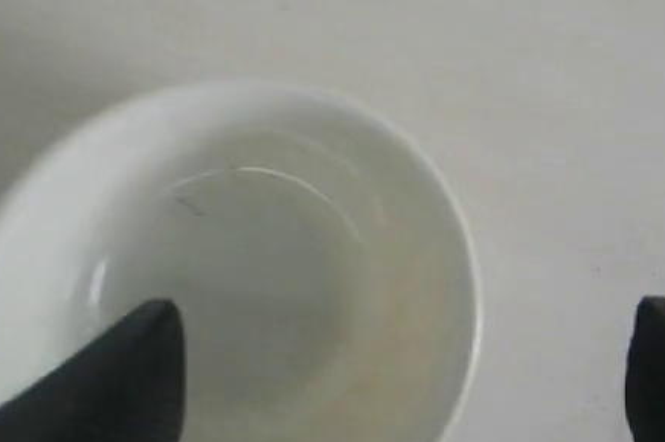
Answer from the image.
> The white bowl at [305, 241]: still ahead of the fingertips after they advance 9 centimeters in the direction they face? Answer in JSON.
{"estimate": true}
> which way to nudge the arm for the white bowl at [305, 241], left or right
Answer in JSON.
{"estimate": "left"}
